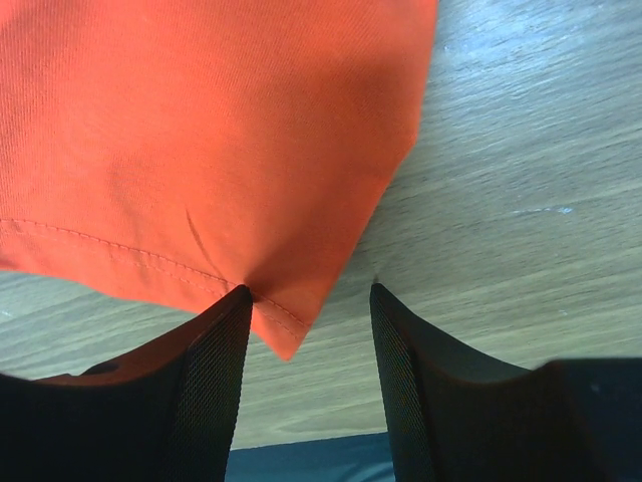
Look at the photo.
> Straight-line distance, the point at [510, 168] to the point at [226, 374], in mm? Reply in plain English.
Measured point to point, the point at [510, 168] and the point at [226, 374] are 101 mm apart.
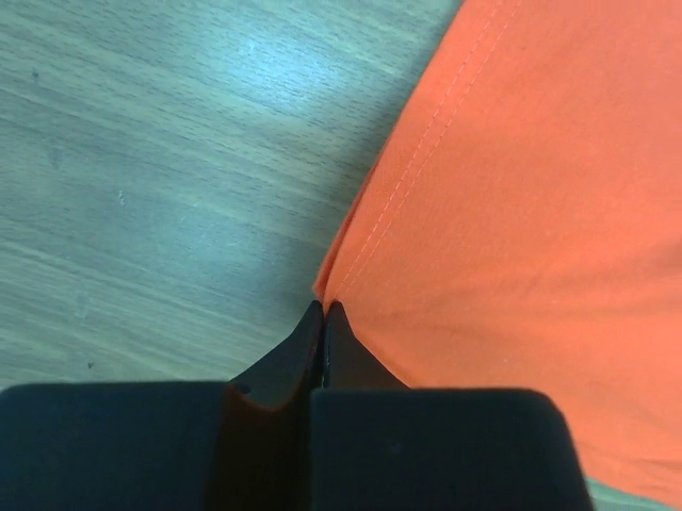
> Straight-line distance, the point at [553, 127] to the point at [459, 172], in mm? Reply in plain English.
Measured point to point, the point at [553, 127] and the point at [459, 172] are 37 mm apart.
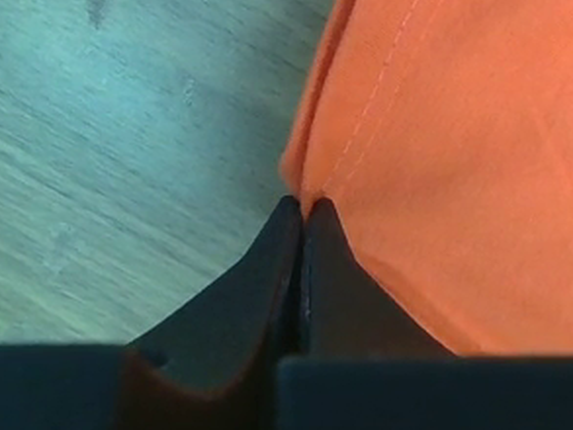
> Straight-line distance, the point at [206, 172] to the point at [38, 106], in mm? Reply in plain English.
Measured point to point, the point at [206, 172] and the point at [38, 106] are 39 mm apart.
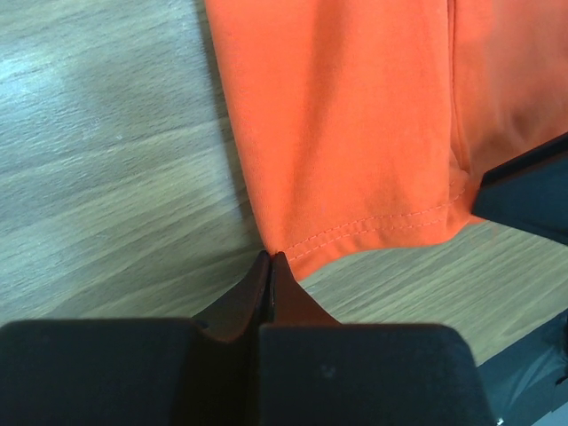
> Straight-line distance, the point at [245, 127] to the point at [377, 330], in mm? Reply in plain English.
Measured point to point, the point at [245, 127] and the point at [377, 330] are 110 mm apart.
